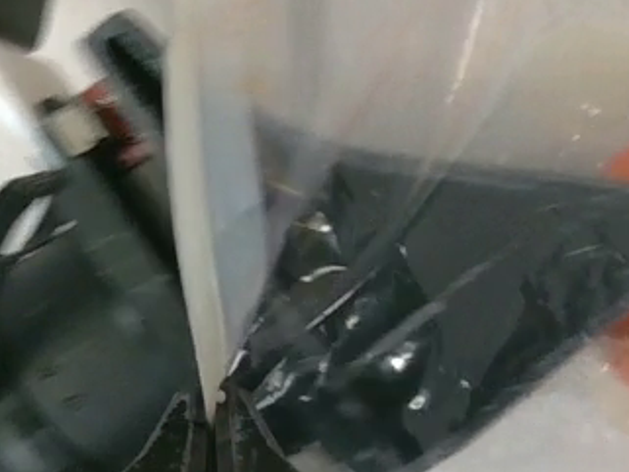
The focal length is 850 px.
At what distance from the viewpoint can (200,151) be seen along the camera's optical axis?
16.0 centimetres

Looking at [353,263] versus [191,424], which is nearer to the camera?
[191,424]

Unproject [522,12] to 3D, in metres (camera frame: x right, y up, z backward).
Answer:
(0.056, 0.062, -0.248)

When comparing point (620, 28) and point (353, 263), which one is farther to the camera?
point (620, 28)

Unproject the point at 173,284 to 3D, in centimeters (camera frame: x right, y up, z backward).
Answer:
(-2.7, -0.9, -15.5)

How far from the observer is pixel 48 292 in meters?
0.17

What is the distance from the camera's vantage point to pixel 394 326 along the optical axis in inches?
6.42

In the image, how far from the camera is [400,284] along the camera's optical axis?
0.541 feet

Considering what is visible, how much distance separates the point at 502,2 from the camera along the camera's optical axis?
0.25 metres

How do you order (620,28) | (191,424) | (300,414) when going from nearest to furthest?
(191,424), (300,414), (620,28)

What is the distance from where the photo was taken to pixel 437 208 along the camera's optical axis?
0.17m

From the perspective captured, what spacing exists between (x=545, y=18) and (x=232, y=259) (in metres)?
0.13

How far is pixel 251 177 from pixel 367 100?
4.30 inches

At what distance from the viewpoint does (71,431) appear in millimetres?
169

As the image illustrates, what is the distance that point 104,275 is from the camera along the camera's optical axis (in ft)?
0.53

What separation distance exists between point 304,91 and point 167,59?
0.369ft

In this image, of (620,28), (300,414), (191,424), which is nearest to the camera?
(191,424)

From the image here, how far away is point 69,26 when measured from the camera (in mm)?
331

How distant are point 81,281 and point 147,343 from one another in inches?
0.77

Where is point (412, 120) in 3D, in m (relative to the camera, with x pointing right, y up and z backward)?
(0.028, 0.035, -0.262)

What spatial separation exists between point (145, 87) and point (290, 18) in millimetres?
123

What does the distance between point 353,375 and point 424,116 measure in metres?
0.12

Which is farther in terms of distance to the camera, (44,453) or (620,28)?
(620,28)
